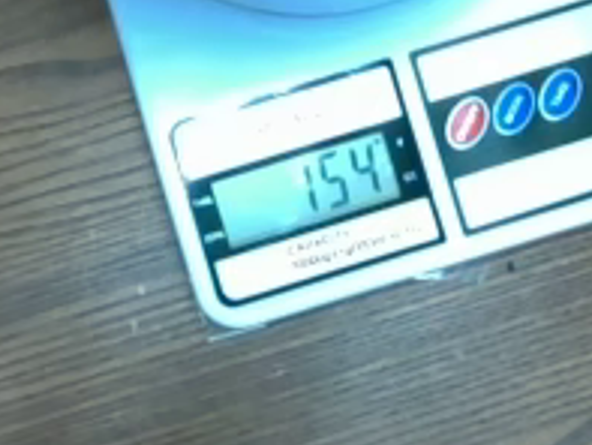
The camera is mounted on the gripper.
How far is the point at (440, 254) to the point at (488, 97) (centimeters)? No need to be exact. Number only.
5

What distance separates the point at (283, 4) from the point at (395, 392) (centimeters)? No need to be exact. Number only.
12

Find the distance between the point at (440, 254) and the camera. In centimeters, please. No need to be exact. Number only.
29

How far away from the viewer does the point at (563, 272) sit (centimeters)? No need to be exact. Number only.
30

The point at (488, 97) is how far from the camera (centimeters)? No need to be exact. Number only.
29

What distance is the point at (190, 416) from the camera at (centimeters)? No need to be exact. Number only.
29

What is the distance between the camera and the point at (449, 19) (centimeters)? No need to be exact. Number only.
29

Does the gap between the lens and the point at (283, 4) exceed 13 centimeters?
yes

